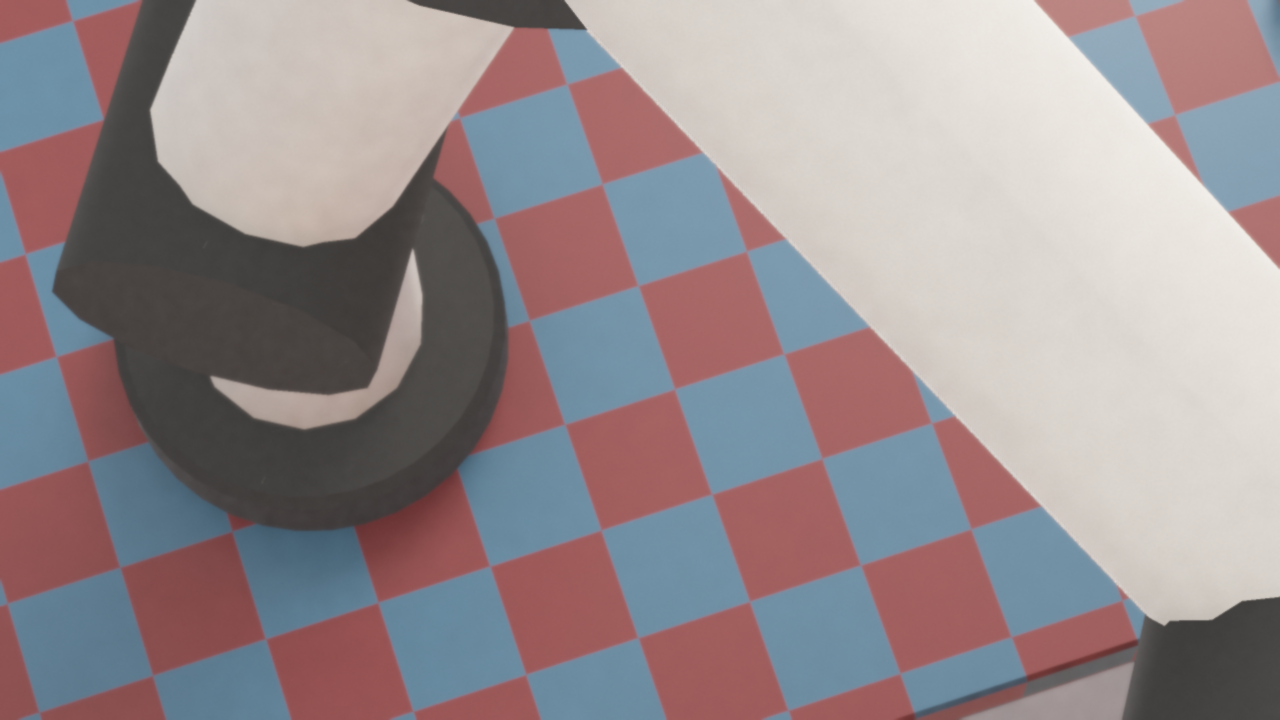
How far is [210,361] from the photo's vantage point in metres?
1.295

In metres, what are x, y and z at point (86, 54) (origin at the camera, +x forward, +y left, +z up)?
(1.495, 0.208, 0.115)

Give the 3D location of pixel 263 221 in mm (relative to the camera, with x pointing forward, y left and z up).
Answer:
(1200, 114, 42)

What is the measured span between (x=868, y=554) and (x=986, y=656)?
0.184ft

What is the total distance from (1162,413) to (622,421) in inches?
20.52

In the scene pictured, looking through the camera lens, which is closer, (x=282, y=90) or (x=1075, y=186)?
(x=1075, y=186)

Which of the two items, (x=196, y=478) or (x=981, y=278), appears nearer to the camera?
(x=981, y=278)

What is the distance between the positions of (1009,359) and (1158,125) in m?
0.557

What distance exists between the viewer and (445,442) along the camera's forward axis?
1.411m

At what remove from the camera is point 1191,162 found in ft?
4.843

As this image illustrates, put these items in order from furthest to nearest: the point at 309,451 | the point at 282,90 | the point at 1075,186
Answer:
1. the point at 309,451
2. the point at 282,90
3. the point at 1075,186

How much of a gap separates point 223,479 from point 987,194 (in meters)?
0.539

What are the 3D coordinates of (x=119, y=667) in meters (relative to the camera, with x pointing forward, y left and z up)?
(1.421, 0.186, -0.110)

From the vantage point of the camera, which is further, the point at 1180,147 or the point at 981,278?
the point at 1180,147

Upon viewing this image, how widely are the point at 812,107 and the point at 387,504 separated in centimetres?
53.2

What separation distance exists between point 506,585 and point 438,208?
13.8cm

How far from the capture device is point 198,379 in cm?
141.8

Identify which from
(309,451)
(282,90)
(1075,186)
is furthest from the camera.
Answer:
(309,451)

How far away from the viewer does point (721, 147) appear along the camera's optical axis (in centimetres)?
93.7

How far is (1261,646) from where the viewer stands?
95.6 cm

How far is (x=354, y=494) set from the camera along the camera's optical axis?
1.405 m

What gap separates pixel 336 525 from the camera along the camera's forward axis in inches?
56.18

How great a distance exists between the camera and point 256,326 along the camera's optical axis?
124.4 centimetres
